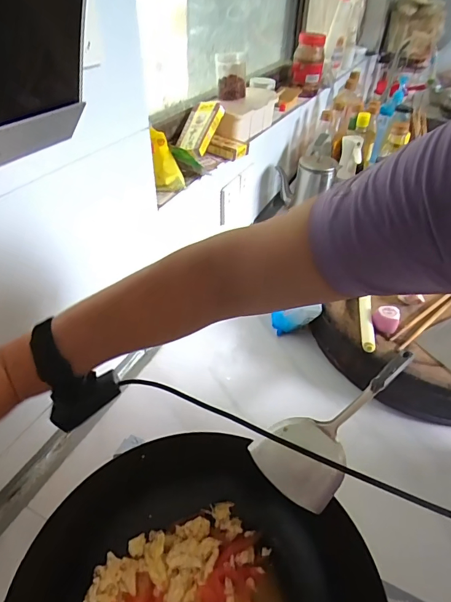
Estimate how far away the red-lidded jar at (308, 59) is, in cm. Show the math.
Endpoints: (310, 32), (302, 86)
Physical size: about 15.9 cm
Size in pixels = sqrt((310 - 302)^2 + (86 - 32)^2) = 55 px
Focal length: about 390 px
Depth = focal length * physical size / size in pixels = 390 * 15.9 / 55 = 112.7 cm
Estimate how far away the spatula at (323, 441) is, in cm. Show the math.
Endpoints: (408, 351), (300, 506)
Physical size: about 24.7 cm
Size in pixels = sqrt((408 - 300)^2 + (506 - 351)^2) = 189 px
Depth = focal length * physical size / size in pixels = 390 * 24.7 / 189 = 51.0 cm
